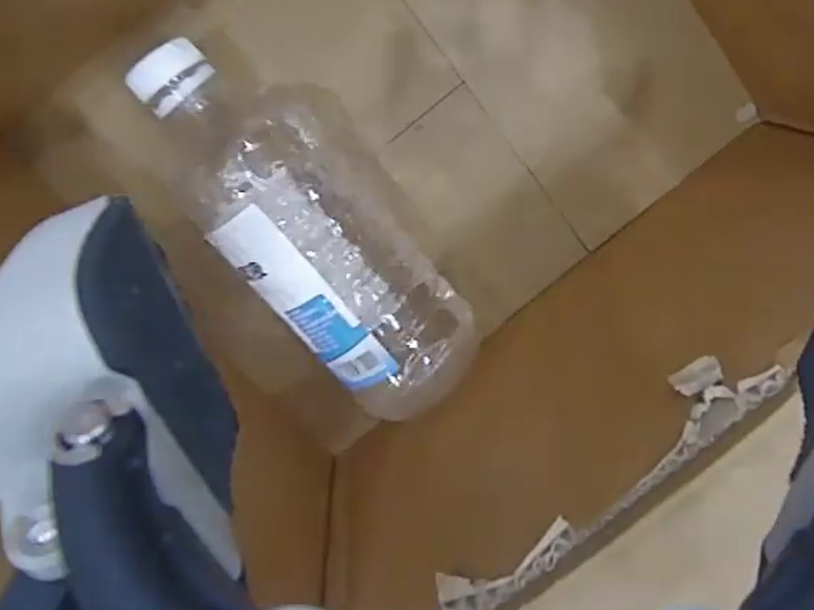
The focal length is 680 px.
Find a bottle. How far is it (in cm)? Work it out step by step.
Pixel: (272, 198)
Edges: (158, 46), (437, 398)
Apparent span = √((437 - 158)² + (398 - 46)²) = 449 px
Actual span ≈ 18.8 cm
Depth = focal length · actual span / apparent span = 680 · 18.8 / 449 = 28.5 cm
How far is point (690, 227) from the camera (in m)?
0.314
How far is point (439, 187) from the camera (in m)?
0.338
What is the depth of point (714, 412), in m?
0.221
